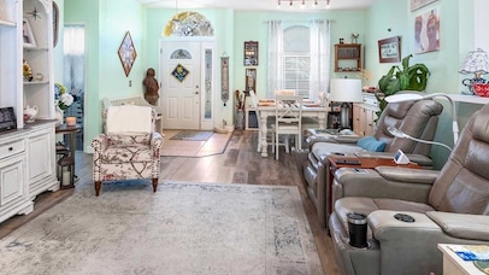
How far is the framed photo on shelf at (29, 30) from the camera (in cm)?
345.1
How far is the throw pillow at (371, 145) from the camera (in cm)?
323.8
